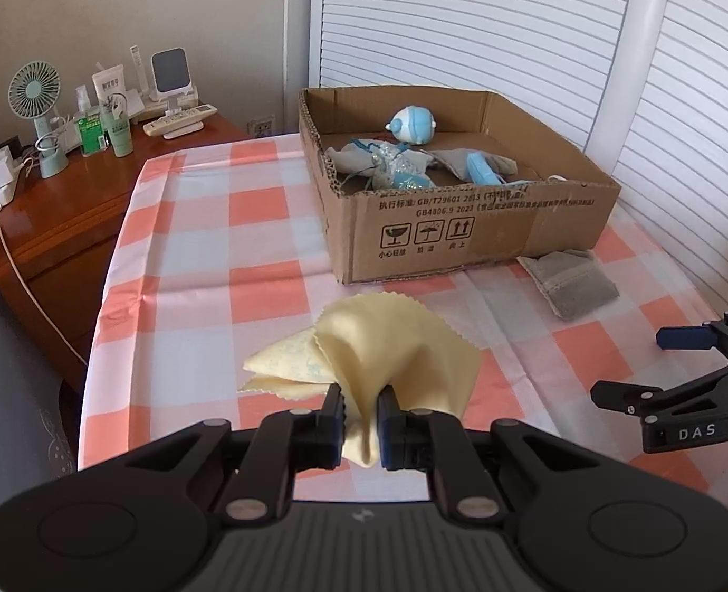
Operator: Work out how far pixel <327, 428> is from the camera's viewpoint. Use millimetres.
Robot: 99 mm
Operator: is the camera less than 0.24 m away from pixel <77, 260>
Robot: No
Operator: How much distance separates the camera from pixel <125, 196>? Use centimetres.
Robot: 44.7 cm
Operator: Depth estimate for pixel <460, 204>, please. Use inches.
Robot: 9.7 in
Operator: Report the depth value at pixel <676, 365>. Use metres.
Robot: 0.241 m
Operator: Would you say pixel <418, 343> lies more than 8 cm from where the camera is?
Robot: Yes
